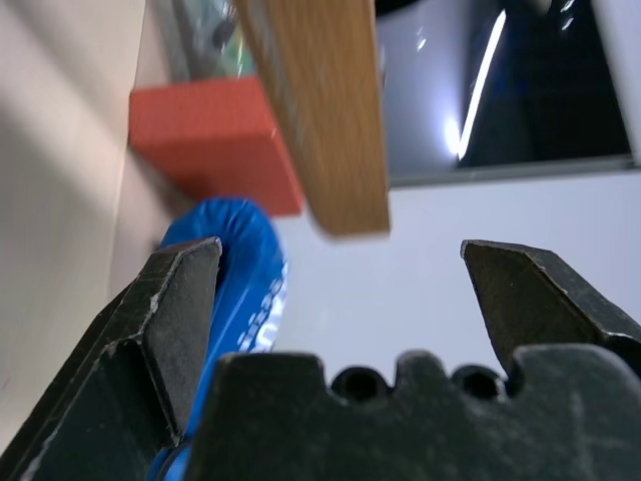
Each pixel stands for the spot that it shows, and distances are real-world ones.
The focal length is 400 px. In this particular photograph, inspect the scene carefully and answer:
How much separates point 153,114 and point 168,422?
256mm

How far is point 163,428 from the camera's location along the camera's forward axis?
68mm

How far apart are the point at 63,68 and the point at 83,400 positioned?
0.837 ft

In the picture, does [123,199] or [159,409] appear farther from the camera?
[123,199]

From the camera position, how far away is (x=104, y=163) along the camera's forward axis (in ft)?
0.90

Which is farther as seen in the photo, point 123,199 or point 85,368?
point 123,199

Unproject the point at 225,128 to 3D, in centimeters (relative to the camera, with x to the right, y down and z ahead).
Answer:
(-6.2, -7.7, 27.3)

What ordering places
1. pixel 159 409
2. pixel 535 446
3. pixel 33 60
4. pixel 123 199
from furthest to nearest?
pixel 123 199 > pixel 33 60 > pixel 159 409 > pixel 535 446

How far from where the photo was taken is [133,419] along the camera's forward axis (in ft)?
0.20

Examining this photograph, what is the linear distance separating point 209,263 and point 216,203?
196 millimetres

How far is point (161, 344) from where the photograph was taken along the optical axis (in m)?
0.07

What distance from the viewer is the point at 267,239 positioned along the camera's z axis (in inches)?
11.21

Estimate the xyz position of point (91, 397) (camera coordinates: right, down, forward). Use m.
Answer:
(-0.032, 0.022, 0.055)

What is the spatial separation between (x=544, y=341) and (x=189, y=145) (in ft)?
0.87

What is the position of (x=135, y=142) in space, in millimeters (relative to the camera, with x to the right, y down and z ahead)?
(-128, -70, 281)

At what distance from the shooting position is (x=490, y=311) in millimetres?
91

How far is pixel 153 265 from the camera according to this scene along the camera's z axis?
0.252 ft

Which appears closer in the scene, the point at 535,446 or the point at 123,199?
the point at 535,446

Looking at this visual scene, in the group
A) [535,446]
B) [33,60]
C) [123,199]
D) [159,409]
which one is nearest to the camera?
[535,446]

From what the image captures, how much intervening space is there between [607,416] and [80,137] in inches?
11.25

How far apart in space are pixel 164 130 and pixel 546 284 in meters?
0.27

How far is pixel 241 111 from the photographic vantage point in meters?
0.28

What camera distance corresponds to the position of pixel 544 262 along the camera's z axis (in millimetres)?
76
